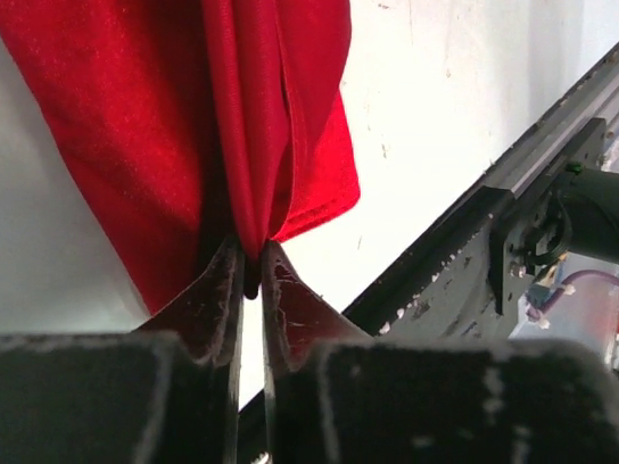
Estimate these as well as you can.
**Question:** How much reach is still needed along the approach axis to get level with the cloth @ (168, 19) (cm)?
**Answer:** I'd say 3.2 centimetres.

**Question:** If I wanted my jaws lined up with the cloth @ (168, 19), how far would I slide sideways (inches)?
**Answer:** That's 0.9 inches left.

